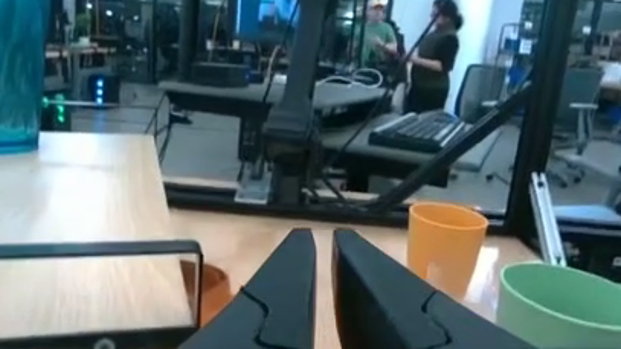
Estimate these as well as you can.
How far are the point at 269,70 and the point at 579,137 from each other, in inches? Answer in a sentence.
The point at 269,70 and the point at 579,137 are 133.9 inches apart.
For the point at 286,232 and the point at 572,139, whose distance to the camera is larger? Answer in a sentence.
In terms of distance to the camera, between the point at 286,232 and the point at 572,139 the larger belongs to the point at 572,139.
Let me know the depth of the point at 548,342. Give it in inches. Answer in a sentence.
From where the picture was taken, the point at 548,342 is about 11.7 inches away.
What depth does the camera see the point at 246,104 at, in inches? Answer in a sentence.
From the lens, the point at 246,104 is about 45.9 inches away.
Please report how much more distance separates the camera from the point at 269,70 than from the point at 531,224. Give it in inches. Answer in a sentence.
The difference in camera distance, the point at 269,70 minus the point at 531,224, is 20.0 inches.
depth from camera for the point at 579,137
Give it in inches. Tell me briefly.
The point at 579,137 sits 154.1 inches from the camera.
How far is it from the point at 246,104 over to the point at 531,224, in inches? Answer in a sentence.
The straight-line distance between the point at 246,104 and the point at 531,224 is 26.4 inches.
